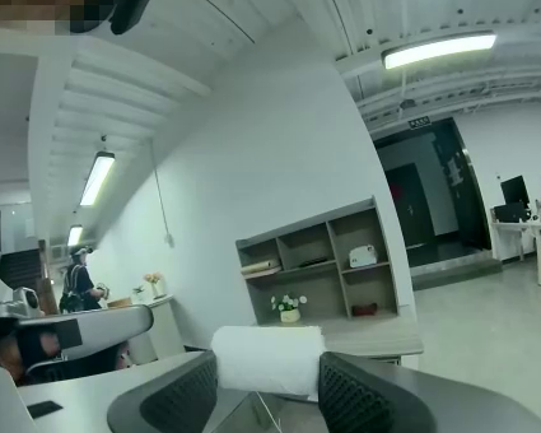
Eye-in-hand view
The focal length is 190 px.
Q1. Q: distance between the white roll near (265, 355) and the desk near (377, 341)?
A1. about 2.5 feet

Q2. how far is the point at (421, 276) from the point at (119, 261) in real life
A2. about 16.7 feet

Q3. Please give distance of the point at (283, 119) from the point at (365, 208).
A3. about 2.6 feet

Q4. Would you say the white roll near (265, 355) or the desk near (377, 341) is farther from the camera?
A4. the desk

